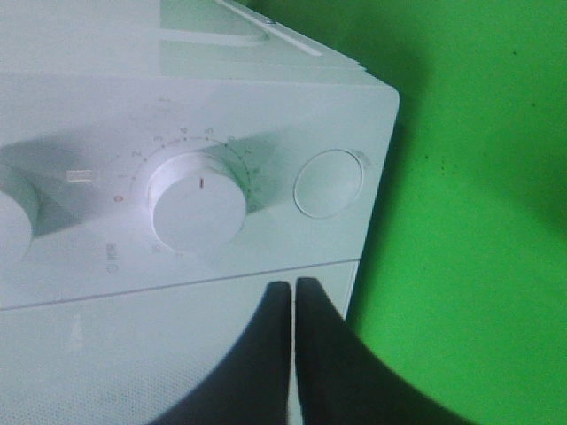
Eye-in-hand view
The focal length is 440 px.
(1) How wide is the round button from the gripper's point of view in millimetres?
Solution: 33
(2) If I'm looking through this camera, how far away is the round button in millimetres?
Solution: 193
